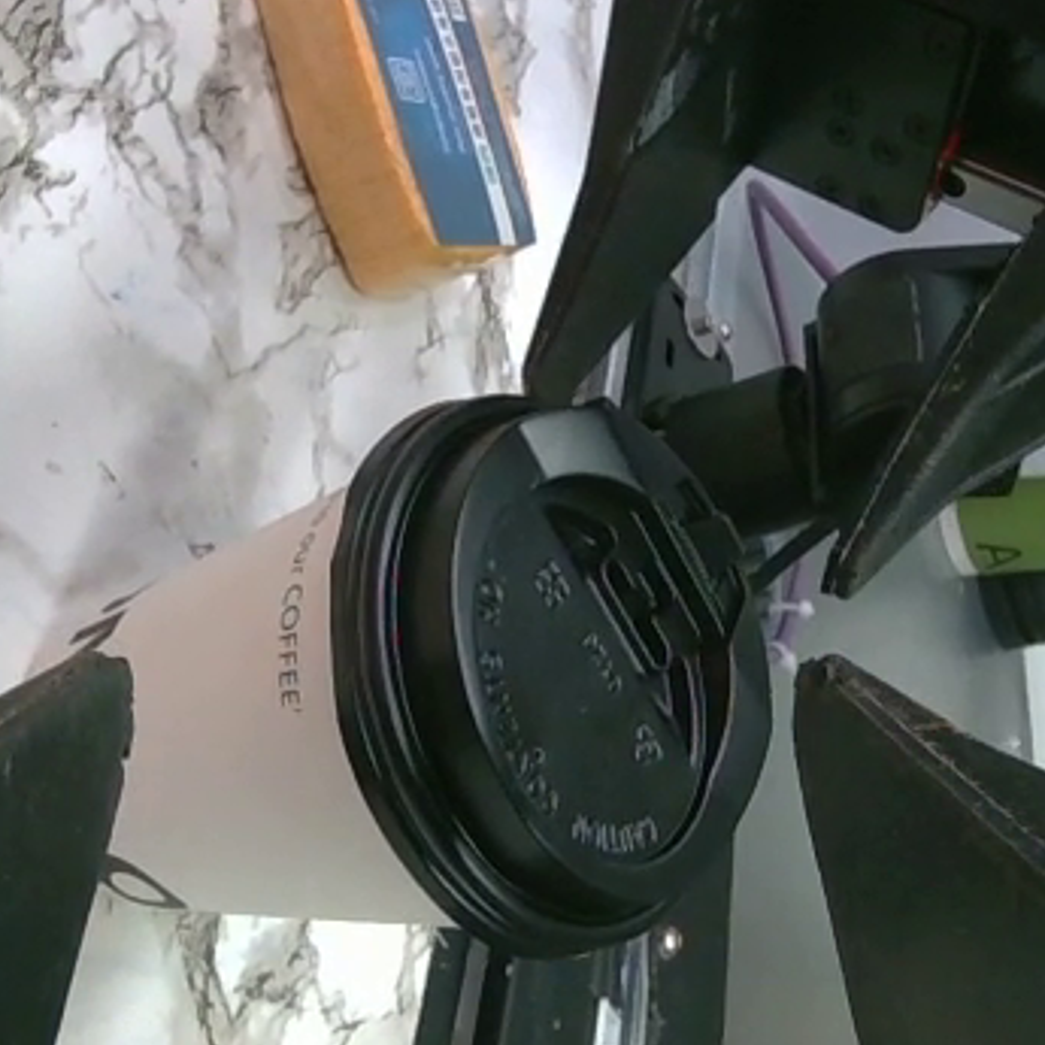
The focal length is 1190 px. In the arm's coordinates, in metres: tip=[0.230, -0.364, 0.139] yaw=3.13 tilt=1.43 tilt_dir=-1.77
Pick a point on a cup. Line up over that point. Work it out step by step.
Cup: pixel (461, 692)
Going straight down, the gripper lands at: (373, 710)
Error right in the image ≈ 0.007 m
Error up in the image ≈ 0.003 m
Image right, in the arm's axes = (cos(yaw), sin(yaw)) = (cos(3.13), sin(3.13)) = (-1.000, 0.012)
Image up, in the arm's axes = (-sin(yaw), cos(yaw)) = (-0.012, -1.000)
Move = error right × image right + error up × image up = 0.007 × (-1.000, 0.012) + 0.003 × (-0.012, -1.000) = (-0.007, -0.003) m
Goal = tip + move = (0.230, -0.364) + (-0.007, -0.003) = (0.223, -0.367) m
Distance to move = √((-0.007)² + (-0.003)²) = 0.008 m
Lined up before the move (within 0.02 m)? 0.008 < 0.02, so yes
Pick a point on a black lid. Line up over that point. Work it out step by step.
Black lid: pixel (549, 652)
Going straight down, the gripper lands at: (373, 710)
Error right in the image ≈ 0.025 m
Error up in the image ≈ 0.013 m
Image right, in the arm's axes = (cos(yaw), sin(yaw)) = (cos(3.13), sin(3.13)) = (-1.000, 0.012)
Image up, in the arm's axes = (-sin(yaw), cos(yaw)) = (-0.012, -1.000)
Move = error right × image right + error up × image up = 0.025 × (-1.000, 0.012) + 0.013 × (-0.012, -1.000) = (-0.025, -0.013) m
Goal = tip + move = (0.230, -0.364) + (-0.025, -0.013) = (0.205, -0.377) m
Distance to move = √((-0.025)² + (-0.013)²) = 0.028 m
Lined up before the move (within 0.02 m)? 0.028 ≥ 0.02, so no
